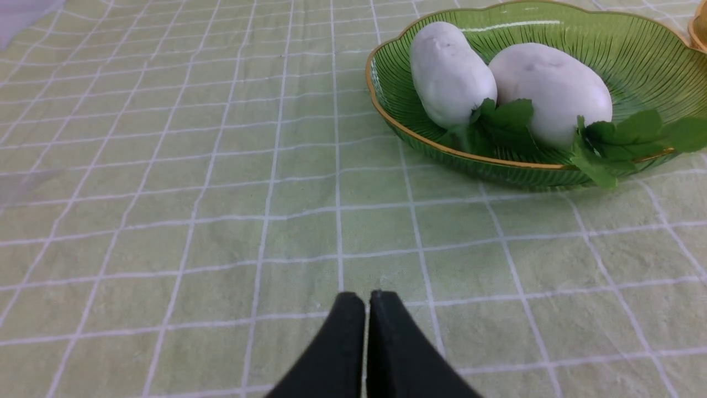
In the real world, how wide is the radishes?
[A] 3.3cm
[B] 4.9cm
-> [B]
Which has the larger depth value, the green plate or the radishes?
[A] the radishes
[B] the green plate
-> [B]
What is the depth value of the cloth?
[A] 32.7cm
[B] 23.2cm
-> [A]
